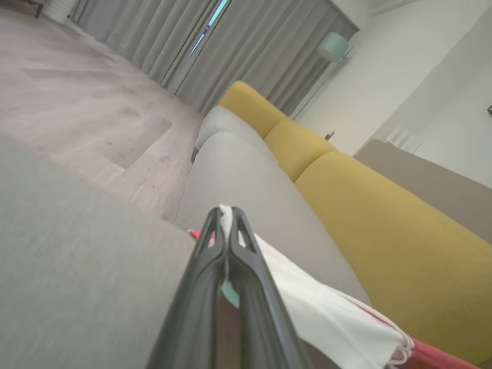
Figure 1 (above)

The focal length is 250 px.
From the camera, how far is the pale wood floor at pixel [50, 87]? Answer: 1.21 meters
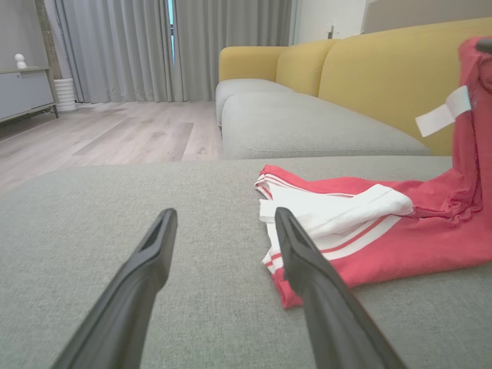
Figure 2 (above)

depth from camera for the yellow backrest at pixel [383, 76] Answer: 1.01 meters
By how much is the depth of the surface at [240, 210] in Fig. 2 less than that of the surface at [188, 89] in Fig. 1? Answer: 3.08 meters
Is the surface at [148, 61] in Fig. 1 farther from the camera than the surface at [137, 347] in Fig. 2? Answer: yes
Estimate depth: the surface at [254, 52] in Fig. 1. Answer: 3.30 meters
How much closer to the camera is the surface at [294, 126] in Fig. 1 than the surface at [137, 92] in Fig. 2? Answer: 1.19 meters
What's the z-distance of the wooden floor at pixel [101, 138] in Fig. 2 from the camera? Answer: 1.86 meters
